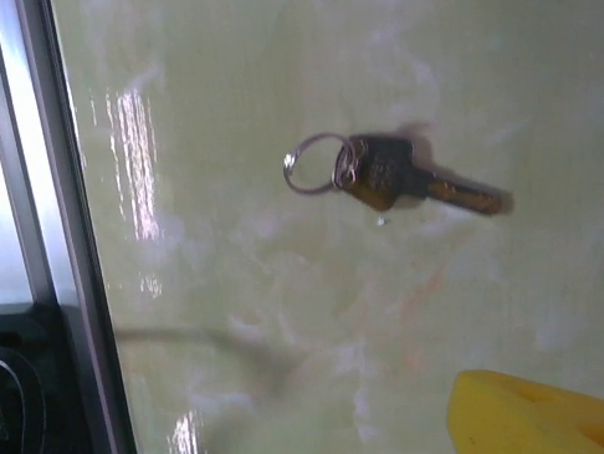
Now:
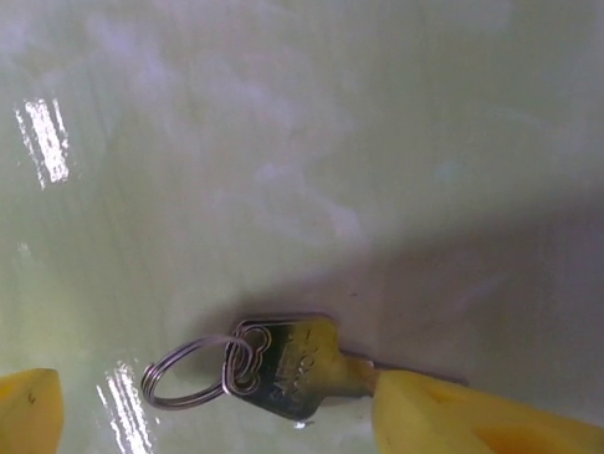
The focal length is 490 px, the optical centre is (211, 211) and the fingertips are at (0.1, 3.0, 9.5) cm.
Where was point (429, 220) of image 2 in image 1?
[480, 75]
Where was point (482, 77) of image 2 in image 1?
out of view
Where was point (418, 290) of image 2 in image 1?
[469, 125]
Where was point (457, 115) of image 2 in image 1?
[503, 2]
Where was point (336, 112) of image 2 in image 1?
out of view
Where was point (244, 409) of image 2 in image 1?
[343, 206]
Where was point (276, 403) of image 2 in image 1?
[367, 196]
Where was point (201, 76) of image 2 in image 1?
out of view
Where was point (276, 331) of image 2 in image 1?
[371, 143]
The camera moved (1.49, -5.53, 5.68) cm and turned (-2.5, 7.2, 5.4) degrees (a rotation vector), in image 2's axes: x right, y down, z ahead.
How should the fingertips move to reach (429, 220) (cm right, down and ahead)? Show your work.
Same point in image 1: (480, 75)
Lens distortion: small
Without the rotation = (480, 75) rotated by (2.5, -7.2, -5.4) degrees = (394, 39)
Parallax in y = 39 - 220 = -181 px
Pixels from centre = 39 - 211 = -172 px
Depth = (focal length * move down - pixels from centre * move ahead) / parallax = (490 * (-5.53) - (-172) * 5.68) / (-181) = (-2709.7 - (-976.96)) / (-181) = -1732.74 / (-181) = 9.6 cm
Right of the camera = (x - centre x) * depth / focal length = (429 - 211) * 9.6 / 490 = 4.3 cm
Down from the camera = (y - centre y) * depth / focal length = (220 - 211) * 9.6 / 490 = 0.2 cm
Offset = (right, down, depth) - fingertips = (4.3, 0.2, 9.6) - (0.1, 3.0, 9.5) = (4.2, -2.8, 0.1) cm
Between the fingers? no
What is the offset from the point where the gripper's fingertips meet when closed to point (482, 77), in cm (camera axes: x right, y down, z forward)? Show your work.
Same point in image 1: out of view, so can't triangulate
Estimated depth ~ 8.6 cm
Right of the camera = (x - centre x) * depth / focal length = (482 - 211) * 8.6 / 490 = 4.8 cm
Down from the camera = (y - centre y) * depth / focal length = (77 - 211) * 8.6 / 490 = -2.4 cm
Offset = (right, down, depth) - fingertips = (4.8, -2.4, 8.6) - (0.1, 3.0, 9.5) = (4.7, -5.4, -0.9) cm
Between the fingers? no
